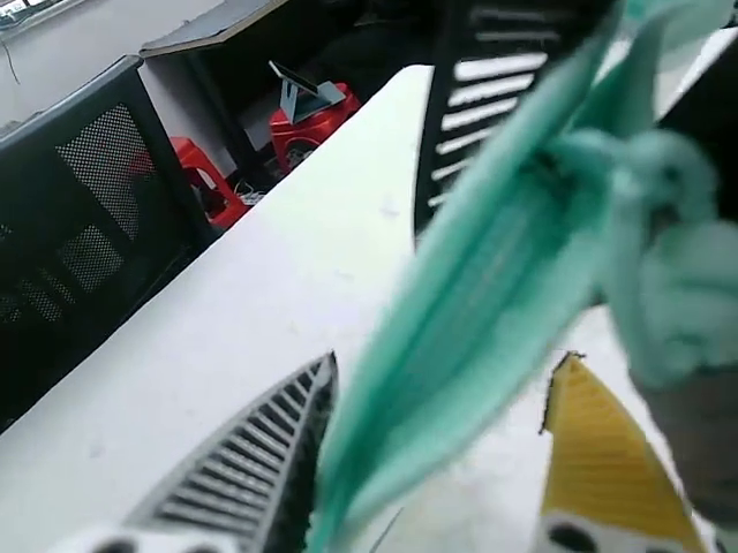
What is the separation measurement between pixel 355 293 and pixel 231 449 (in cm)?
34.3

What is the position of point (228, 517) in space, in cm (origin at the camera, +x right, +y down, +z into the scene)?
(-2.3, 3.8, 8.3)

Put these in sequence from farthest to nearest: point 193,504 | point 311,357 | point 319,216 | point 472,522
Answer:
point 319,216, point 311,357, point 472,522, point 193,504

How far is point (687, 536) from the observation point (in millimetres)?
81

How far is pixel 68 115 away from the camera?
55.1cm

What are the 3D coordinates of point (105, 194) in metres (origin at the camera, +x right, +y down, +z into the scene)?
(-0.318, -0.100, 0.628)

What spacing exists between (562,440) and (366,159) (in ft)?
1.789

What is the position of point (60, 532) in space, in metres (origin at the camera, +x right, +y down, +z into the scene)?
(-0.220, 0.181, 0.369)

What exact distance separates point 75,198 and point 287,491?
61.2 centimetres

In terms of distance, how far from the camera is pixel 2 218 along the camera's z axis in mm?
531

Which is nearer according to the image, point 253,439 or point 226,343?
point 253,439

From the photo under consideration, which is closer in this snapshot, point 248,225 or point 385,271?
point 385,271

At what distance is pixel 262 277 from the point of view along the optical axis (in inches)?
20.25

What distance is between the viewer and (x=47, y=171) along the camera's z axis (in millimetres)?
551

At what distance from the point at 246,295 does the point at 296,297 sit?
0.064m

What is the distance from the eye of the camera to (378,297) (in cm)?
42.3

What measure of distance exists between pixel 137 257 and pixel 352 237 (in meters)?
0.346

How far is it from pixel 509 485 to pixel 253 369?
0.735 feet

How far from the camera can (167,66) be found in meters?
1.995

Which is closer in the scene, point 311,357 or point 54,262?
point 311,357

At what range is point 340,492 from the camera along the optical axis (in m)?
0.119

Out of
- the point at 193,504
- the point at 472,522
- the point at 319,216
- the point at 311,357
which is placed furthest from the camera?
the point at 319,216

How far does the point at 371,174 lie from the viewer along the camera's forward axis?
23.06 inches
